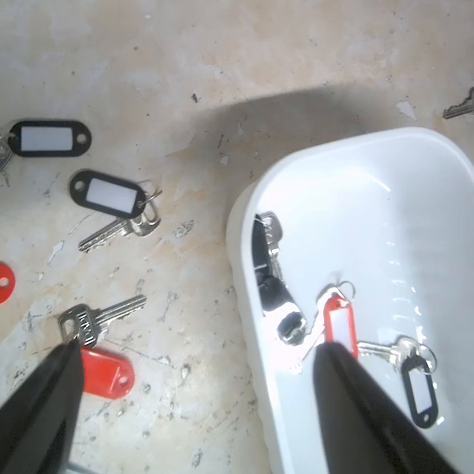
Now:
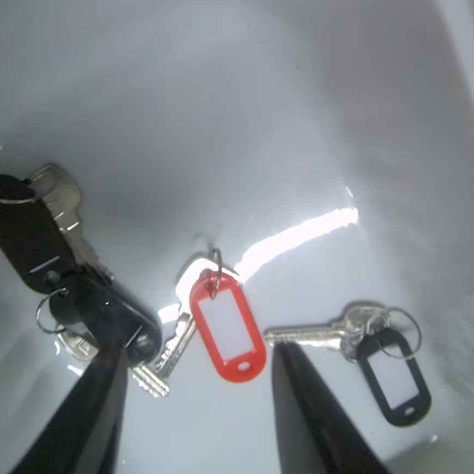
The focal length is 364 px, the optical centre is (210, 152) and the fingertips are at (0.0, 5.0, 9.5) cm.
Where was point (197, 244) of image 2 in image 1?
[333, 277]
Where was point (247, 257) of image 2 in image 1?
[356, 292]
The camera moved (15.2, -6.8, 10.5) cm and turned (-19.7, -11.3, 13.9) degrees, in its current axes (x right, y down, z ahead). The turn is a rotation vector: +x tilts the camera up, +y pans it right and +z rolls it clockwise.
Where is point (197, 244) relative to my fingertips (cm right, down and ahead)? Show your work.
Same point in image 1: (333, 277)
Lens distortion: small
Without the rotation = (333, 277) rotated by (19.7, 11.3, -13.9) degrees = (425, 110)
Disparity in x = 425 − 197 = 228 px
Pixels from centre = 425 − 210 = 215 px
Depth = (focal length × move right − pixels from centre × move ahead) / disparity = (364 × 15.2 − 215 × 10.5) / 228 = (5532.8 − 2257.5) / 228 = 3275.3 / 228 = 14.4 cm
Right of the camera ≈ -0.5 cm
Down from the camera ≈ 3.4 cm
Offset = (right, down, depth) − fingertips = (-0.5, 3.4, 14.4) − (0.0, 5.0, 9.5) = (-0.5, -1.6, 4.9) cm
Would closing now pinch that exact spot? no
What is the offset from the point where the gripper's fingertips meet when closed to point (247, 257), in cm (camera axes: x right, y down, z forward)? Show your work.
Same point in image 1: (356, 292)
Lens distortion: small
Without the rotation = (356, 292) rotated by (19.7, 11.3, -13.9) degrees = (453, 120)
Disparity in x = 453 − 247 = 206 px
Pixels from centre = 453 − 210 = 243 px
Depth = (focal length × move right − pixels from centre × move ahead) / disparity = (364 × 15.2 − 243 × 10.5) / 206 = (5532.8 − 2551.5) / 206 = 2981.3 / 206 = 14.5 cm
Right of the camera ≈ 1.5 cm
Down from the camera ≈ 3.9 cm
Offset = (right, down, depth) − fingertips = (1.5, 3.9, 14.5) − (0.0, 5.0, 9.5) = (1.5, -1.1, 5.0) cm
Would closing now pinch that exact spot? no
